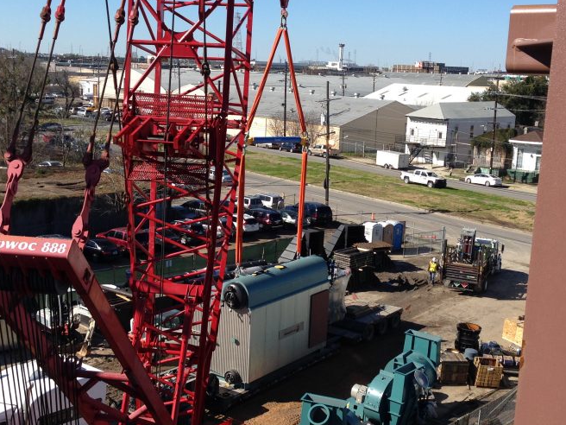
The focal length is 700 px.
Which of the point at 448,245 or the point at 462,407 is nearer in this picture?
the point at 462,407

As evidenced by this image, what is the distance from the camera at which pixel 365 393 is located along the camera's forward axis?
18.7m

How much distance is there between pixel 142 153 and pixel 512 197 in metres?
46.7

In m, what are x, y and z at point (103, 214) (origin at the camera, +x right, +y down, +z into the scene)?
(-9.77, 0.12, 38.19)

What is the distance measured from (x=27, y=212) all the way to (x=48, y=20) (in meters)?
27.2

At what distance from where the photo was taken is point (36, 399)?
1512cm

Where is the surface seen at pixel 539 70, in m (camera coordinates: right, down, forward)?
(0.90, -0.50, 2.43)

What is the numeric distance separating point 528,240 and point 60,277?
38500 millimetres

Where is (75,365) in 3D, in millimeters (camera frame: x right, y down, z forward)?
(-2569, 1897, 8719)

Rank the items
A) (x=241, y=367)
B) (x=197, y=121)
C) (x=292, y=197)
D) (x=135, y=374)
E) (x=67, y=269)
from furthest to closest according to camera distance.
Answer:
(x=292, y=197) → (x=241, y=367) → (x=197, y=121) → (x=135, y=374) → (x=67, y=269)

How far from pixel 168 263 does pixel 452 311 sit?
39.2 feet

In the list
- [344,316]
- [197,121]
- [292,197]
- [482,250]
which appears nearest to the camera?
[197,121]

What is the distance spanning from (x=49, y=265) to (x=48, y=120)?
74714 mm

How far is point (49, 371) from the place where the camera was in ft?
27.2

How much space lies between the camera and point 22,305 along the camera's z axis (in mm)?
7556

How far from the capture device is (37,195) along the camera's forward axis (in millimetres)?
37400

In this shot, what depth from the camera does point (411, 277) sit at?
32.8 metres

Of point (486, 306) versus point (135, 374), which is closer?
point (135, 374)

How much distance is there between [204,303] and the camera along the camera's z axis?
1261 cm

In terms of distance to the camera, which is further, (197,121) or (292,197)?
(292,197)

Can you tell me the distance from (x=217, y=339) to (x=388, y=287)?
13.0m

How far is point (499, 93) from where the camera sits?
3104 inches

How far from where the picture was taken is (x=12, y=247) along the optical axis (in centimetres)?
664
